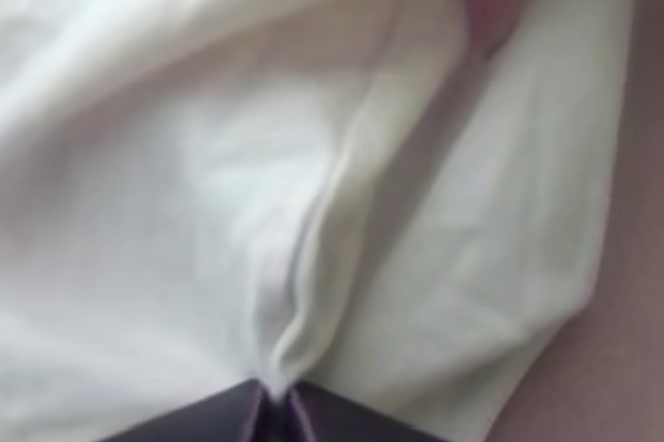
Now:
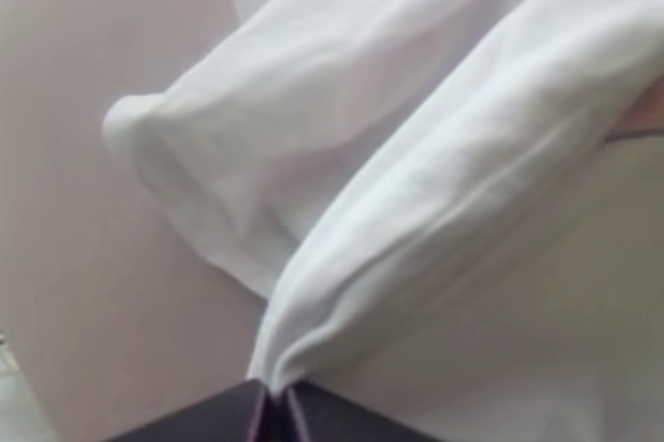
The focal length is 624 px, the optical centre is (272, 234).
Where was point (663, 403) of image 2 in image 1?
out of view
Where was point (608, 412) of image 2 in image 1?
out of view
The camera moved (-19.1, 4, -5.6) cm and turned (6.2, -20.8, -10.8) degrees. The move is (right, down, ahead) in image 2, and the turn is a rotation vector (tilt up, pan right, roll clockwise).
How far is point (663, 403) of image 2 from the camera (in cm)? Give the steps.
Same point in image 1: out of view, so can't triangulate
Depth ≈ 19.9 cm
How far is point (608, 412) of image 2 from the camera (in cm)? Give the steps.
Same point in image 1: out of view, so can't triangulate
Depth ≈ 20.3 cm
